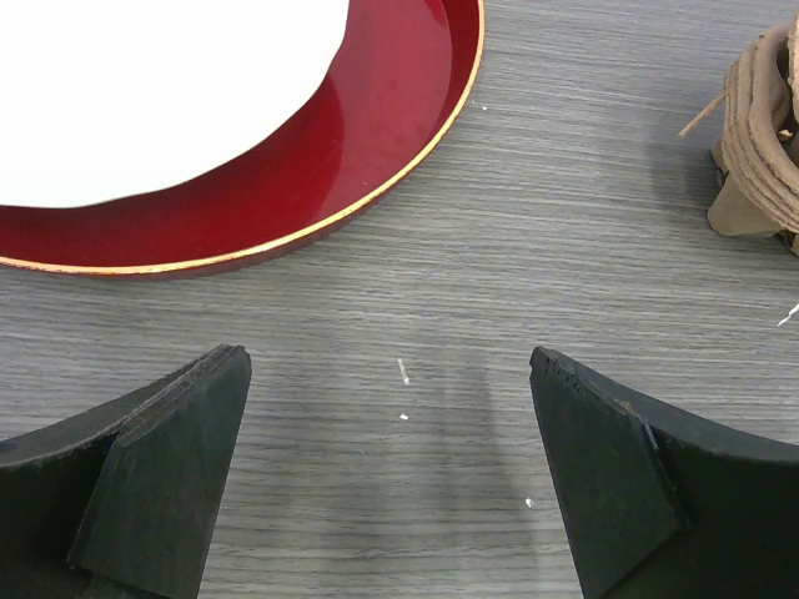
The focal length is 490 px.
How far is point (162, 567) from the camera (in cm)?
9.6
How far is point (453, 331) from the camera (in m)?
0.203
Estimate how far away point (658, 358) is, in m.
0.208
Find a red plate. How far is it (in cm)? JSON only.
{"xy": [392, 94], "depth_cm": 23.9}
